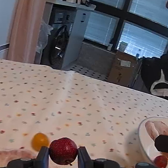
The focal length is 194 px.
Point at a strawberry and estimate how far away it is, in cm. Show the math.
Location: (63, 150)
Opposite edges: (63, 137), (63, 165)
Span in pixels = 165 - 137 = 28 px
Physical span ~ 2.3 cm
Distance from the camera = focal length * physical span / span in pixels = 194 * 2.3 / 28 = 15.9 cm
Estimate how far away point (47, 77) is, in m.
0.481
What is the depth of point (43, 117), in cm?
32.8
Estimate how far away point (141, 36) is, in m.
2.527
